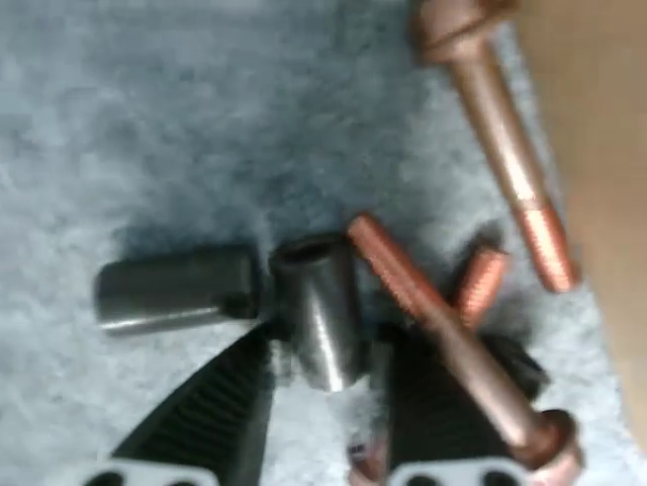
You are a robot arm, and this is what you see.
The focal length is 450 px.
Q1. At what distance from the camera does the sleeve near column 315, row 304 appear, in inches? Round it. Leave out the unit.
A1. 4

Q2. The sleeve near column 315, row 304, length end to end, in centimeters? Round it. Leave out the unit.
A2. 4

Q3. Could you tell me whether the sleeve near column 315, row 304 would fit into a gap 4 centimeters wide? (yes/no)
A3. Yes

